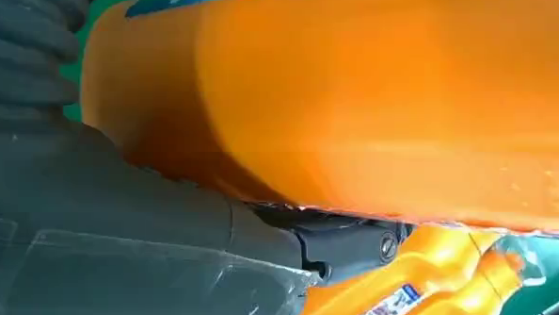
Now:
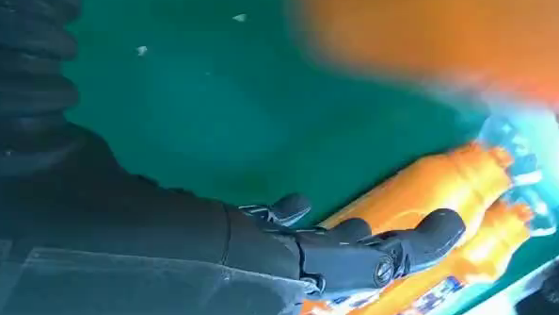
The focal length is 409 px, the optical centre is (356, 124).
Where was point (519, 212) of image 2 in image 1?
[511, 261]
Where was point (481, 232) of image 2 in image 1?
[474, 280]
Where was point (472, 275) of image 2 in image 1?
out of view
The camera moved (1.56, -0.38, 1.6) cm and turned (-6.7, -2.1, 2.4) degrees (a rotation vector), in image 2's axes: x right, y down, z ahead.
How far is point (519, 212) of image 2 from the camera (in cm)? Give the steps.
Same point in image 1: (511, 261)
Lens distortion: small
Corrected for the turn = (511, 261) rotated by (6.7, 2.1, -2.4) degrees = (528, 204)
Disparity in x = 528 − 519 = 9 px, too small to triangulate
Depth by eye ≈ 41.2 cm
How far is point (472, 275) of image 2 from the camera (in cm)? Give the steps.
Same point in image 1: out of view, so can't triangulate
Depth by eye ≈ 40.2 cm
